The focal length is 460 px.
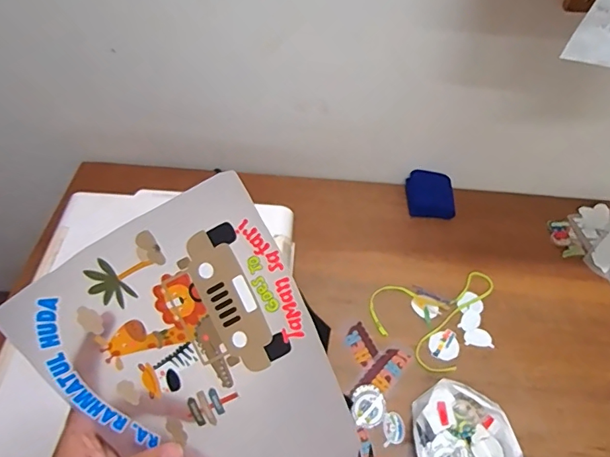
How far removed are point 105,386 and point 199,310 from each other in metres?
0.097

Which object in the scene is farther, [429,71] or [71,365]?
[429,71]

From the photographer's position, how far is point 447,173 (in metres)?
1.131

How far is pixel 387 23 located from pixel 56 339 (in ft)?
2.718

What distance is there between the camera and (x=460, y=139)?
1069 millimetres

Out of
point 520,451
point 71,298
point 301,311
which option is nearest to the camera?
point 301,311

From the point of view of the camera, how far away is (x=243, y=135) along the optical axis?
106.9cm

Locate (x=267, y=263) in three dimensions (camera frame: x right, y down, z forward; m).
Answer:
(-0.024, 0.023, 0.306)

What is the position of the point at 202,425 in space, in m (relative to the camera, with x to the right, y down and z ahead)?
(-0.072, 0.139, 0.332)

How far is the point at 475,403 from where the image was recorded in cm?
80.6

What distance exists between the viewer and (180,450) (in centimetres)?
33.8

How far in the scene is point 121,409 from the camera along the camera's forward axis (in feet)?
1.162

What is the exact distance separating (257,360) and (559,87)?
36.39 inches

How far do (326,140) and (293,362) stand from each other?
843mm

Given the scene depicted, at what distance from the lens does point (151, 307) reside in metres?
0.335

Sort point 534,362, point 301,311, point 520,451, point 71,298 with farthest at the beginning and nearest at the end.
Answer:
point 534,362 → point 520,451 → point 71,298 → point 301,311

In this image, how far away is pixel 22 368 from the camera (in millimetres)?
674

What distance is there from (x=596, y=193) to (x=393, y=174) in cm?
52.2

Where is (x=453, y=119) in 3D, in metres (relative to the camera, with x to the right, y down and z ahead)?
(0.337, -0.249, 1.042)

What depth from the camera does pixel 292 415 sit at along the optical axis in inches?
11.79

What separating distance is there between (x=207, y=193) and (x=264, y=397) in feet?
0.464

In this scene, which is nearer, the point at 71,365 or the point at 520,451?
the point at 71,365

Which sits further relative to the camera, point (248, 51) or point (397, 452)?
point (248, 51)
